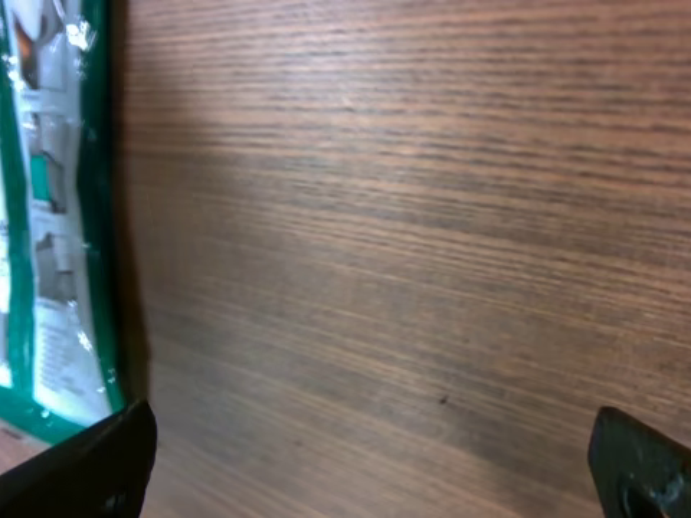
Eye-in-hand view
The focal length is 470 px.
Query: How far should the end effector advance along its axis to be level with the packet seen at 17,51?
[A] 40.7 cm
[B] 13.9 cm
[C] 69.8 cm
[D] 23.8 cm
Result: [B]
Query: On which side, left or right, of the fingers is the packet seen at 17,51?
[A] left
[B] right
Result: [A]
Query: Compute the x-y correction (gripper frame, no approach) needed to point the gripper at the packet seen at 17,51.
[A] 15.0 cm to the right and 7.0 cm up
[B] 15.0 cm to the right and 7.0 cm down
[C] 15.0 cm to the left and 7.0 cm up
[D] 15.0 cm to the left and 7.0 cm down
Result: [C]
